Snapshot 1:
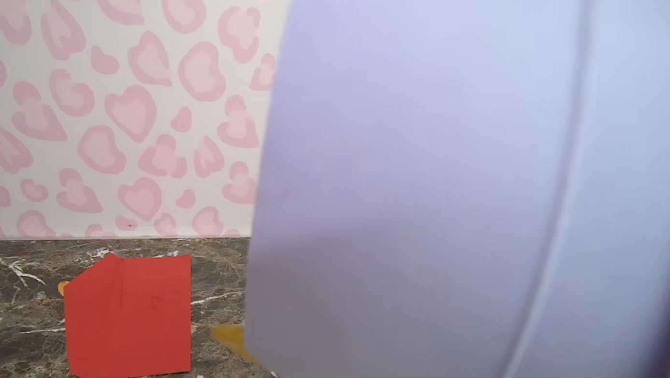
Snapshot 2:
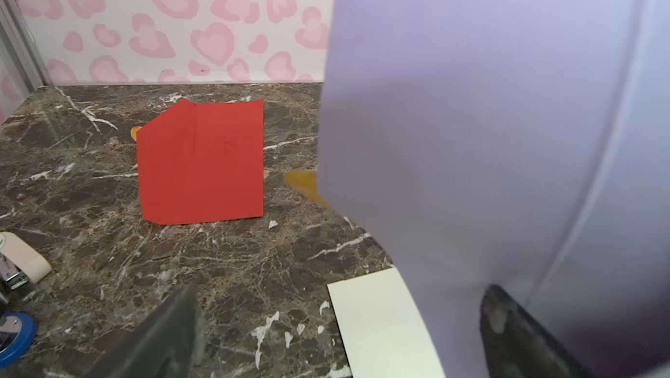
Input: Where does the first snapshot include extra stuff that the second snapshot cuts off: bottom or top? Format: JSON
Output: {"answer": "top"}
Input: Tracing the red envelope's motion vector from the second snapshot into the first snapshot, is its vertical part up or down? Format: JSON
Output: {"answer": "down"}
